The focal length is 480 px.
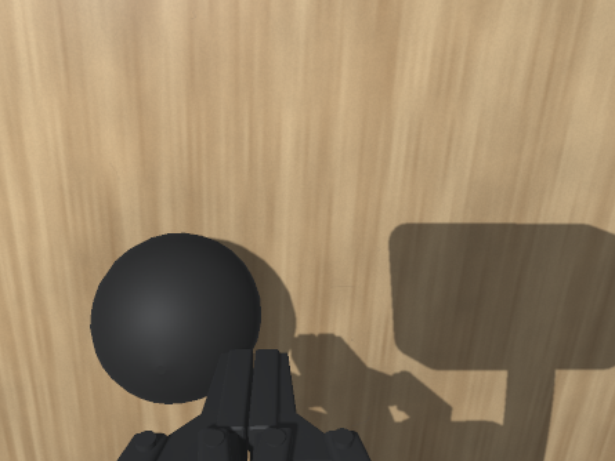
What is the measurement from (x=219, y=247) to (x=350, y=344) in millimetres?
82

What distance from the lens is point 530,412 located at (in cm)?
23.3

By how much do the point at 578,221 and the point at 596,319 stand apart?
49mm

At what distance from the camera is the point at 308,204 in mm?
185

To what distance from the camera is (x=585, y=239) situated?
19.9cm

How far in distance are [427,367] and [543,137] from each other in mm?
109

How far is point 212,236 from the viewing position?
0.19 m

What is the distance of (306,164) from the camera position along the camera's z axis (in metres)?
0.18

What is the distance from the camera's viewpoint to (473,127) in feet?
0.58

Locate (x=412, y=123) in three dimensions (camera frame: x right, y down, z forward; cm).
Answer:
(3.8, -3.9, 17.5)

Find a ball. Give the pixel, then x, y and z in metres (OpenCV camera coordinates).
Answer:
(173, 316), at (-0.039, 0.025, 0.140)

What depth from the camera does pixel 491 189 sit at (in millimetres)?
188

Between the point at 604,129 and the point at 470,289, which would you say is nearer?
the point at 604,129

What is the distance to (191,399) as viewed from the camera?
0.15 metres

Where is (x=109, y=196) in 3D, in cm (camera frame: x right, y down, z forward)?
(-7.4, -1.3, 17.8)

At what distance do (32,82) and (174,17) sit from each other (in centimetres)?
5.5
